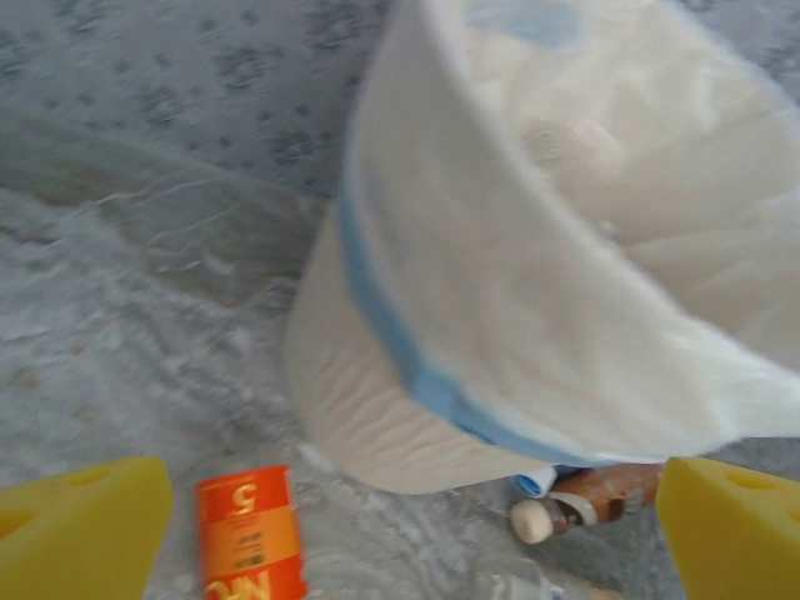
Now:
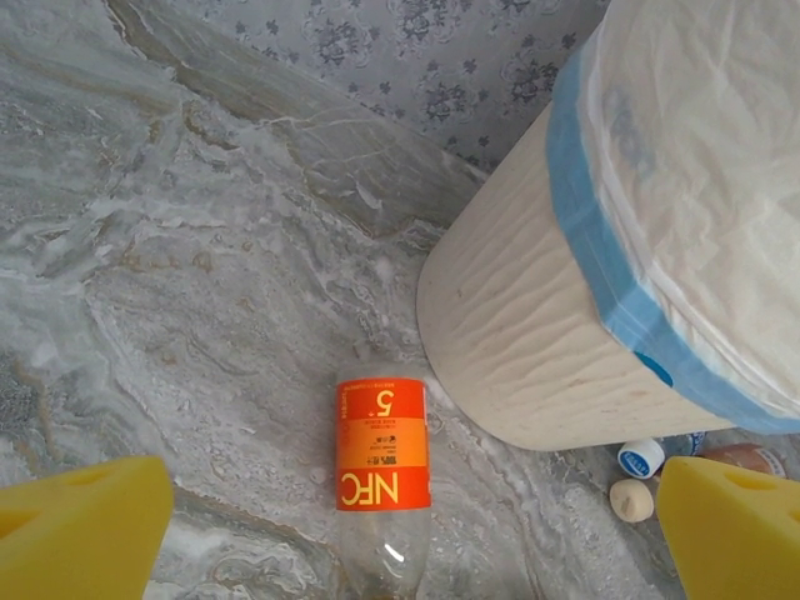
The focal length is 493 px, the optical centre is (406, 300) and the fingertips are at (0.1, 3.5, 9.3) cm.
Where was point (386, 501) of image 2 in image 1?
out of view
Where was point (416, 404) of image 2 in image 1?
[280, 491]
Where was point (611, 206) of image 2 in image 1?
[385, 289]
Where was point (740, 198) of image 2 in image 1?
[475, 282]
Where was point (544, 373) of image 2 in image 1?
[391, 438]
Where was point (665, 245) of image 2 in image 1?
[436, 324]
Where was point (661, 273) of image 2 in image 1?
[442, 350]
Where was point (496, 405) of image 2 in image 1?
[369, 465]
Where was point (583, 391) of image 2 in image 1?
[430, 452]
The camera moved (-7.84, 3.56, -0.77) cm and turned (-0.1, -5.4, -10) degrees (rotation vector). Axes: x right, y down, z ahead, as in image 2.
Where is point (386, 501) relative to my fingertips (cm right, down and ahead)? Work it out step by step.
Match in image 1: out of view, so can't triangulate
Depth by eye ≈ 27.6 cm
Right of the camera = (x - centre x) × depth / focal length = (386 - 406) × 27.6 / 493 = -1.1 cm
Down from the camera = (y - centre y) × depth / focal length = (501 - 300) × 27.6 / 493 = 11.3 cm
From the fingertips = (right, down, depth) - fingertips = (-1.1, 11.3, 27.6) - (0.1, 3.5, 9.3) = (-1.2, 7.8, 18.3) cm
Is that point where the fingertips would close? no
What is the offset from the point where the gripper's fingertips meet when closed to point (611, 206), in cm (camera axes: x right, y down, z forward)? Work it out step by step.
Match in image 1: (385, 289)
Lens distortion: small
Corrected for the turn = (385, 289) rotated by (0.1, 5.4, 10) degrees = (434, 289)
Disparity in x = 434 - 611 = -177 px
Pixels from centre = 434 - 406 = 28 px
Depth = (focal length × move right - pixels from centre × move ahead) / disparity = (493 × (-7.84) - 28 × (-0.77)) / (-177) = (-3865.12 - (-21.56)) / (-177) = -3843.56 / (-177) = 21.7 cm
Right of the camera = (x - centre x) × depth / focal length = (611 - 406) × 21.7 / 493 = 9.0 cm
Down from the camera = (y - centre y) × depth / focal length = (206 - 300) × 21.7 / 493 = -4.1 cm
From the fingertips = (right, down, depth) - fingertips = (9.0, -4.1, 21.7) - (0.1, 3.5, 9.3) = (8.9, -7.6, 12.4) cm
Is that point where the fingertips would close? no
